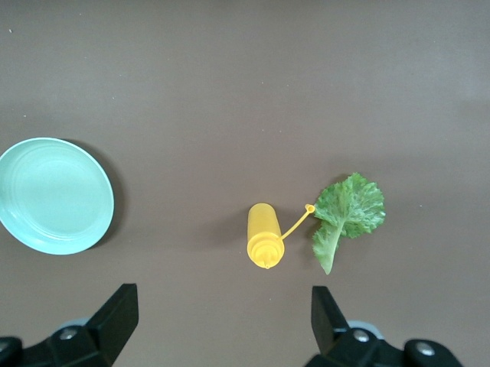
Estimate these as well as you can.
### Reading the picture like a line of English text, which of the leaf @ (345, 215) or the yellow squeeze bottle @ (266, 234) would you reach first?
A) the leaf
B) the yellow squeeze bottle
B)

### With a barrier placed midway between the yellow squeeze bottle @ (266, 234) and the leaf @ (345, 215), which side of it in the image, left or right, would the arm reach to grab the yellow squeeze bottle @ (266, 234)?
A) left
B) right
A)

